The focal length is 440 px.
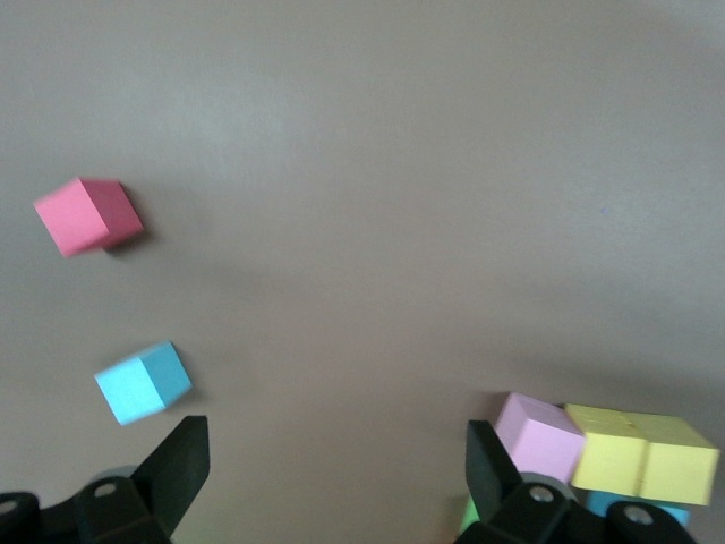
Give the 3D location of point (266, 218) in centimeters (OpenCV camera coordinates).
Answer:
(-10.9, -6.4, 48.3)

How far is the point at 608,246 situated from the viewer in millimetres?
452

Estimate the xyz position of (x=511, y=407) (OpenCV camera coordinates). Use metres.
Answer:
(0.158, 0.142, 0.476)

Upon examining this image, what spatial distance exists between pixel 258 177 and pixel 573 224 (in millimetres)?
336

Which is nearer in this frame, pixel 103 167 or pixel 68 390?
pixel 103 167

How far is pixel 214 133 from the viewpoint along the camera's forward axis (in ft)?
1.550

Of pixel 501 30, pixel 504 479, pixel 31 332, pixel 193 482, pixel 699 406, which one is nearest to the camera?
pixel 504 479

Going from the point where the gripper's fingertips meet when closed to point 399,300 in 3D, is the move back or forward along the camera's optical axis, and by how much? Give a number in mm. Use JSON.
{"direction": "forward", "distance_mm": 319}

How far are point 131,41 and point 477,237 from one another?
1.389ft

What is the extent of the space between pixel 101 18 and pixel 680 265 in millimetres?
661

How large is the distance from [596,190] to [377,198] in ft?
0.733

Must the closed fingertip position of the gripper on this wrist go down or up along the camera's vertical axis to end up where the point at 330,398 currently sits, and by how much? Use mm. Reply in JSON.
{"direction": "down", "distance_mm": 79}

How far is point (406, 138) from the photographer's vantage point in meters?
0.454

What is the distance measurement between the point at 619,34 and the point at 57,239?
1.955 feet

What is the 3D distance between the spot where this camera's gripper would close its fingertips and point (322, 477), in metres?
0.410

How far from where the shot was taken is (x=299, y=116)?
46.1cm

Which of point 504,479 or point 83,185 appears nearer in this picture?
point 504,479

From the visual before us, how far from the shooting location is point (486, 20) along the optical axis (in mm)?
428

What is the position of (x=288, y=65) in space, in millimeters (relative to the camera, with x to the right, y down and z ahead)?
(-81, -220, 453)

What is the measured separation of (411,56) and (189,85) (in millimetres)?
237

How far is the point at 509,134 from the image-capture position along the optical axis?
1.455ft

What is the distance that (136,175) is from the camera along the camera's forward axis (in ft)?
1.604

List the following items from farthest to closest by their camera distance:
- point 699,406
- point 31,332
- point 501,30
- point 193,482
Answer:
1. point 31,332
2. point 699,406
3. point 501,30
4. point 193,482

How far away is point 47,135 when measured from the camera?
491 millimetres

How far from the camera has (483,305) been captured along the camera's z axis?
475 mm

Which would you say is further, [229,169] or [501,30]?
[229,169]

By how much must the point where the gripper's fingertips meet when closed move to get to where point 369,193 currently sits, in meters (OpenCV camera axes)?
(0.014, -0.151, 0.303)
